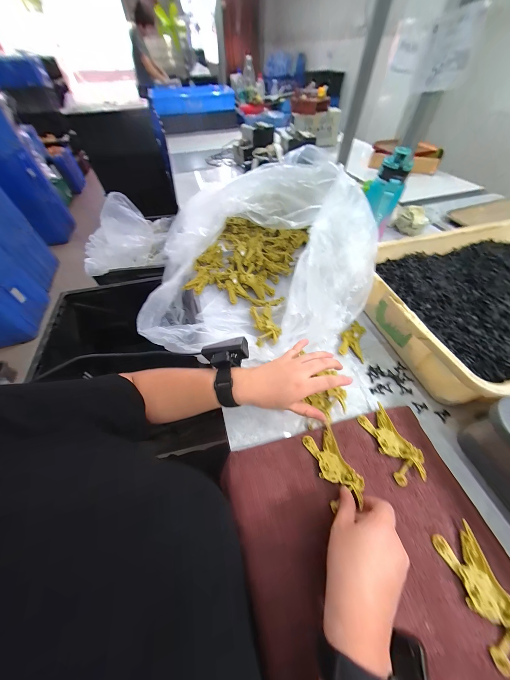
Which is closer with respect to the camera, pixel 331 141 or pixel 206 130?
pixel 331 141

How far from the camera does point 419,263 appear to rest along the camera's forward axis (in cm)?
48.7

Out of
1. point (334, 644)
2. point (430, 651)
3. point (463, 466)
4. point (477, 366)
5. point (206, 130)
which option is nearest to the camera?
point (334, 644)

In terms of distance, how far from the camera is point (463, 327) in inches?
16.24

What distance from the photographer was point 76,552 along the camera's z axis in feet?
0.97

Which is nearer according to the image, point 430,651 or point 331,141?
point 430,651

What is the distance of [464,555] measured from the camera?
0.25 meters

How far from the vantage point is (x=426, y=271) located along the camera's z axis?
468 millimetres

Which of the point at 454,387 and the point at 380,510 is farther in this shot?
the point at 454,387

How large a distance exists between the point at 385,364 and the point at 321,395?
159 mm

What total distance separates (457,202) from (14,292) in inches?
93.93

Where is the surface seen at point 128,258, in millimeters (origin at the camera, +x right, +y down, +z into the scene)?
(-452, -292, 766)

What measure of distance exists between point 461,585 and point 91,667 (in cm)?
42.0

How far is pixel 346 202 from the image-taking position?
1.351ft

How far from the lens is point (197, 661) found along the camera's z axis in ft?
0.76

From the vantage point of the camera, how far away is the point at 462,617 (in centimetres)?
22.9

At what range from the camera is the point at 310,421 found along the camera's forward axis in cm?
35.0

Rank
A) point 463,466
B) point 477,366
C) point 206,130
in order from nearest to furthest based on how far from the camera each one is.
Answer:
1. point 463,466
2. point 477,366
3. point 206,130

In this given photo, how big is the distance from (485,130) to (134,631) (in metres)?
1.96

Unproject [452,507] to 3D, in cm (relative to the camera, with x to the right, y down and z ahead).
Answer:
(25.8, 21.8, 27.9)

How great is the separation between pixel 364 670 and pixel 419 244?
658mm

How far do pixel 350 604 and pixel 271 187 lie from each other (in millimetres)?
739

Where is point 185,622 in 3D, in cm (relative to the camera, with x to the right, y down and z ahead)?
(-8.3, 34.0, 25.9)
